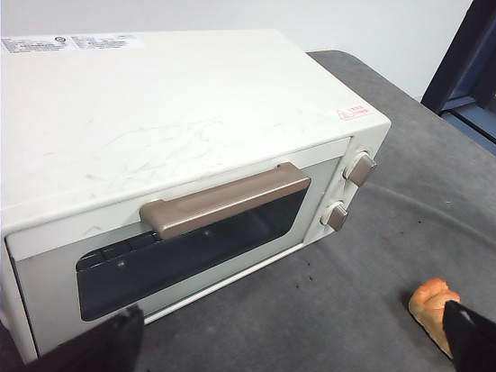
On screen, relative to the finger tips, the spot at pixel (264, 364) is lower.
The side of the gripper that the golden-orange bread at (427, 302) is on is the right.
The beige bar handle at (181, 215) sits 6.3 inches from the gripper's fingertips.
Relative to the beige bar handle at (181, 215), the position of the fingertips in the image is lower.
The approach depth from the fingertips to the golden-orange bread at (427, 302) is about 12.9 inches.
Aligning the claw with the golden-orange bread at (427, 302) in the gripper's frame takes 6.3 inches right and 8.0 inches down.
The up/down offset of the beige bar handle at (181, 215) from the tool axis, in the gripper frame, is 0.8 inches down.
